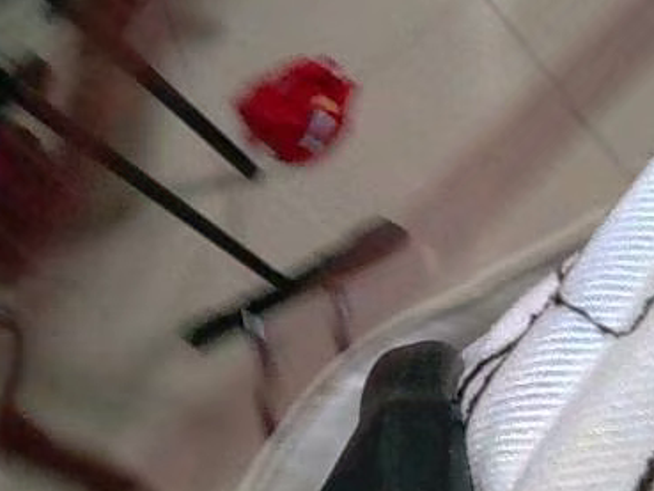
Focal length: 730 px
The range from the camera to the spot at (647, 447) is 0.059 metres.
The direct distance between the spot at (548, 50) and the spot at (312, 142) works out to 0.379 metres.
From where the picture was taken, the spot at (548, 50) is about 1.035 metres away.
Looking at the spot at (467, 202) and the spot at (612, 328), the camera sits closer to the spot at (612, 328).
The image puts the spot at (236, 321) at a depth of 1.065 metres.
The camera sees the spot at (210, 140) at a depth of 1.119 metres.
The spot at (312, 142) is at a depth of 1.150 metres.
